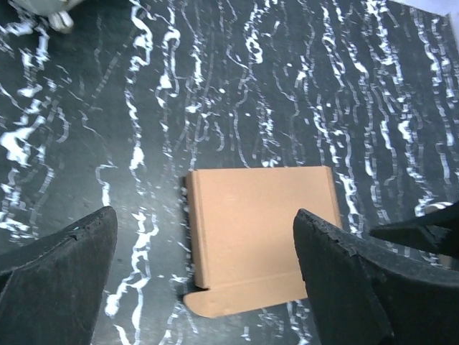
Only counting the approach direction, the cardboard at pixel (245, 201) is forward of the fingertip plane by 13.0 centimeters.
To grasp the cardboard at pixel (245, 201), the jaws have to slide right.
